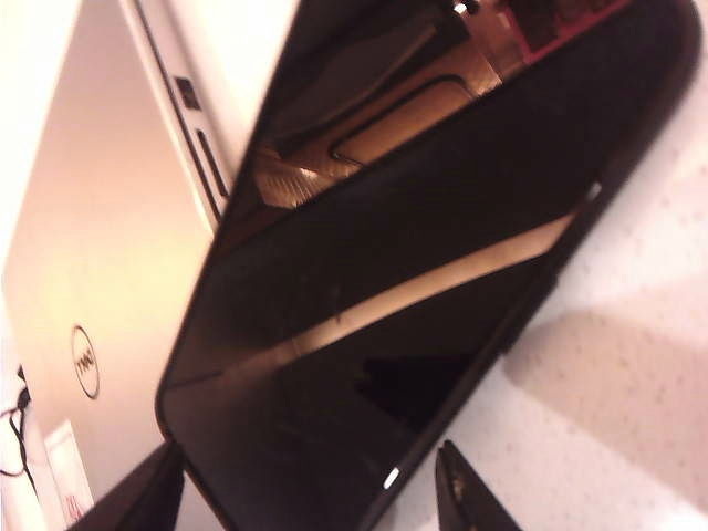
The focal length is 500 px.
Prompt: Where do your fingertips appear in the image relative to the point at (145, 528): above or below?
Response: above

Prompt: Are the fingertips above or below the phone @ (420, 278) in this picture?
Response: below

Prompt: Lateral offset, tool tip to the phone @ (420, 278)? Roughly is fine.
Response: right 2 centimeters

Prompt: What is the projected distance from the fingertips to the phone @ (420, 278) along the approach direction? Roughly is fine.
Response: 3 centimeters

